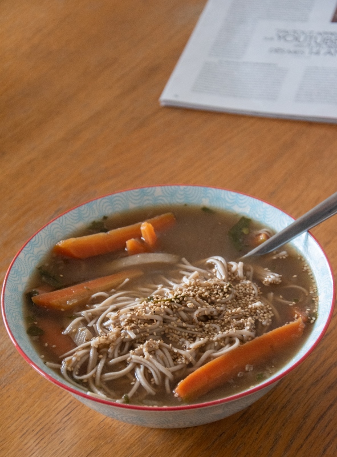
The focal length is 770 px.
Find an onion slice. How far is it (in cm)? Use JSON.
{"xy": [143, 260], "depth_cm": 42.1}
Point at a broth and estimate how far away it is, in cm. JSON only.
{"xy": [194, 248], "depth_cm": 42.7}
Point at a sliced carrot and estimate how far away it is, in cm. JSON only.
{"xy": [238, 360], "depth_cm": 35.8}
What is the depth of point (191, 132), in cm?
54.6
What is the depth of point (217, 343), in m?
0.367
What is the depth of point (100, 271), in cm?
41.8
